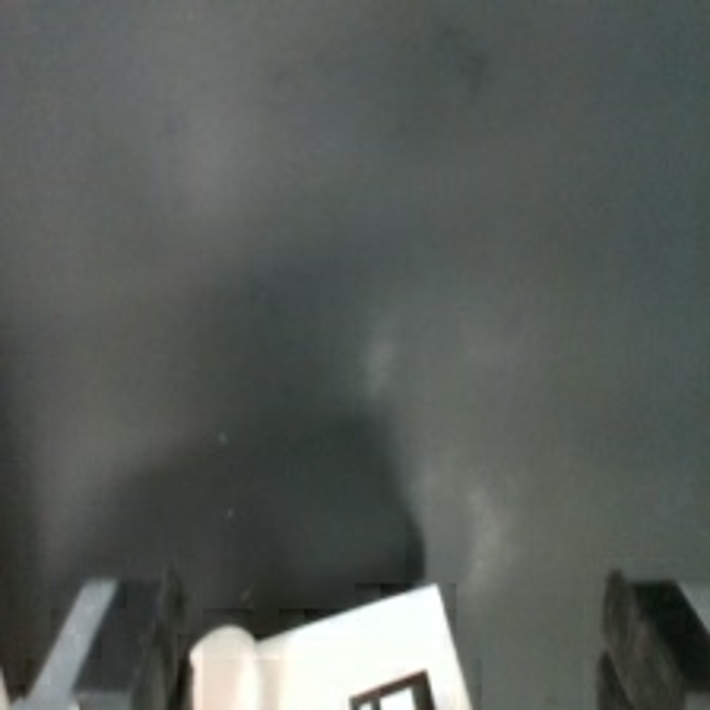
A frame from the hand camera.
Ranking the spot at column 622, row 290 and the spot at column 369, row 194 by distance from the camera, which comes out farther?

the spot at column 622, row 290

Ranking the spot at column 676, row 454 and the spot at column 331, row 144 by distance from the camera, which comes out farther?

the spot at column 676, row 454

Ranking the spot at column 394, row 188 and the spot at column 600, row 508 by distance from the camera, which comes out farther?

the spot at column 600, row 508

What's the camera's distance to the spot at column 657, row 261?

around 0.14 m

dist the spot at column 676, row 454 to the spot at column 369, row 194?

around 0.11 m

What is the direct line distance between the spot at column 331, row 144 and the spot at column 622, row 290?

around 0.08 m

